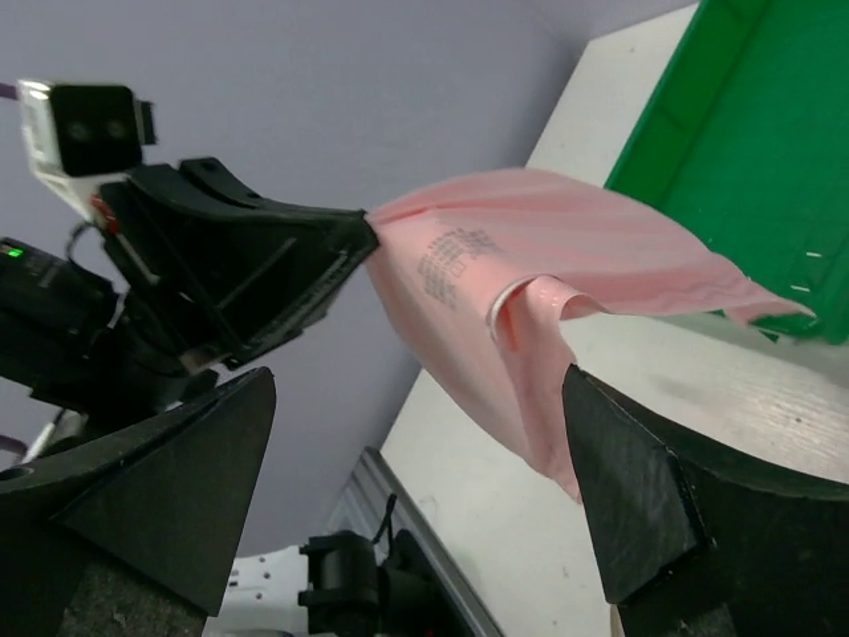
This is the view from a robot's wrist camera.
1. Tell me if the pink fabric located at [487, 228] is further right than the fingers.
Yes
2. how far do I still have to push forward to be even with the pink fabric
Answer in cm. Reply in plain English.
Ignoring sideways offset, the pink fabric is ahead of the fingertips along the gripper's pointing direction by 7.4 cm.
